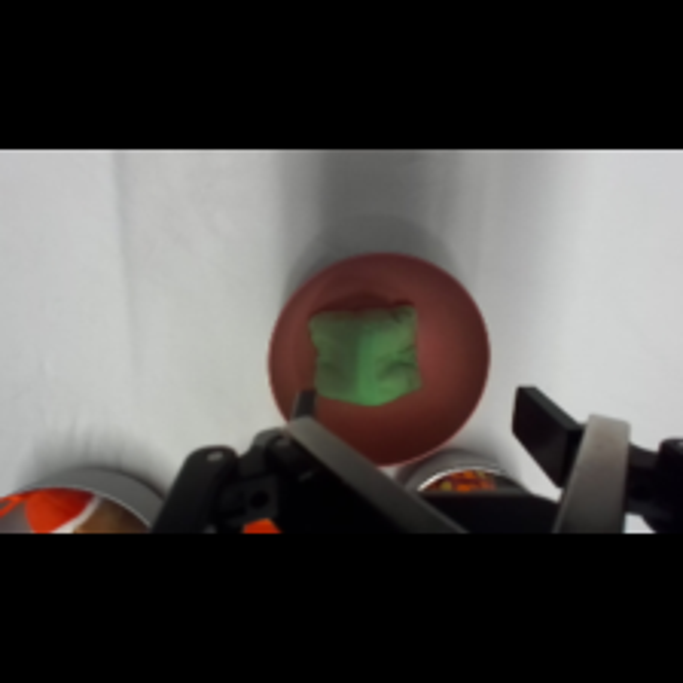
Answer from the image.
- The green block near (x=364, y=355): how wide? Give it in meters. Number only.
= 0.093
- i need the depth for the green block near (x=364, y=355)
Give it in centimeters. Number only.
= 32.3
